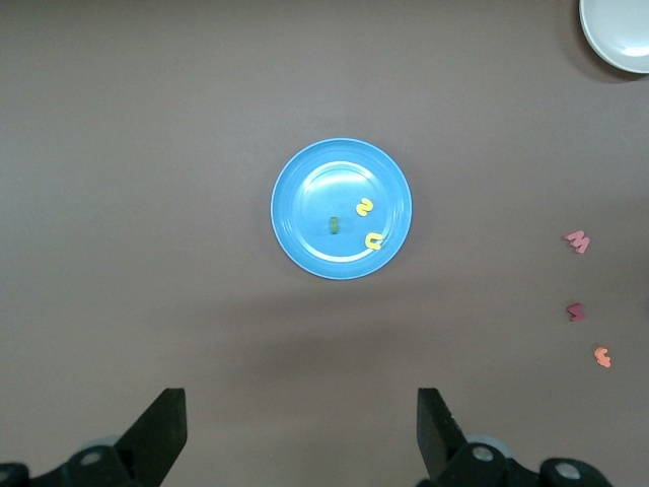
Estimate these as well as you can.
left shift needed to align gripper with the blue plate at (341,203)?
No

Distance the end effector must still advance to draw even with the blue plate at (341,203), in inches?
16.4

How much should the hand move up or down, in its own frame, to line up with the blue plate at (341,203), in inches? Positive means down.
-3.6

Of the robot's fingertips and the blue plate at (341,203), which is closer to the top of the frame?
The blue plate at (341,203)

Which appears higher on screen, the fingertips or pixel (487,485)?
The fingertips

